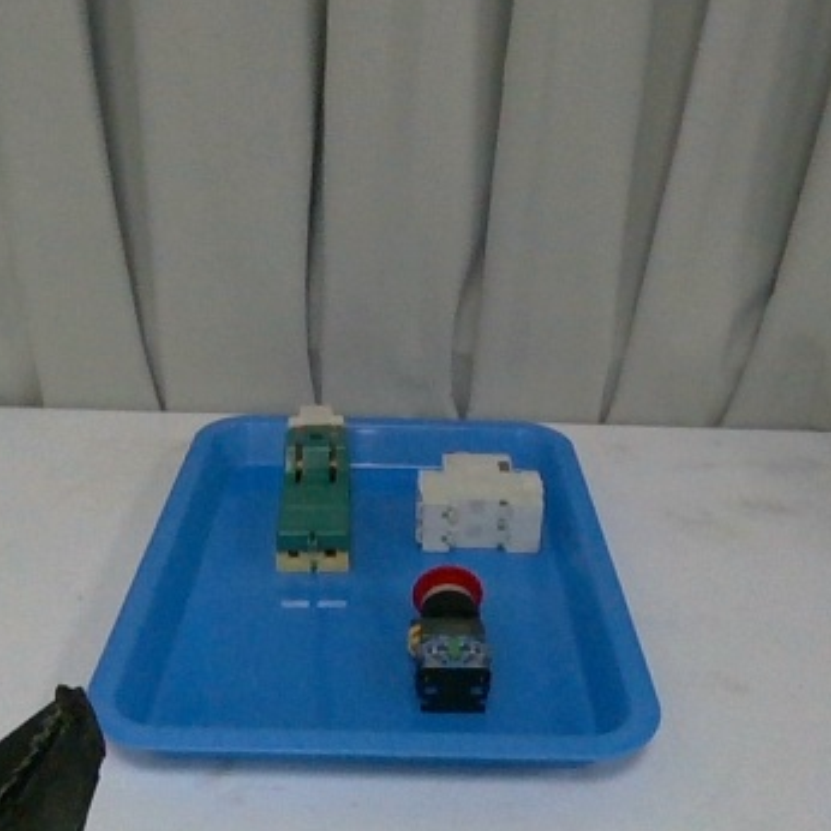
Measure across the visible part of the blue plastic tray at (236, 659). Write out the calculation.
True size ≈ 26.2 cm
Opposite edges: (133, 583), (621, 595)
Apparent size = √((621 - 133)² + (595 - 583)²) = 488 px
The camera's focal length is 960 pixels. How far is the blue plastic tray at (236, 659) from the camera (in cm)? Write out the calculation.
Depth = focal length · true size / apparent size = 960 · 26.2 / 488 = 51.5 cm
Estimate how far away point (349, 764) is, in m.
0.447
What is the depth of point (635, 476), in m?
0.690
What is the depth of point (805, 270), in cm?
67.2
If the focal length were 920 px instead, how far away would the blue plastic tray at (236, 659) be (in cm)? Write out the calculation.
Depth = focal length · true size / apparent size = 920 · 26.2 / 488 = 49.4 cm
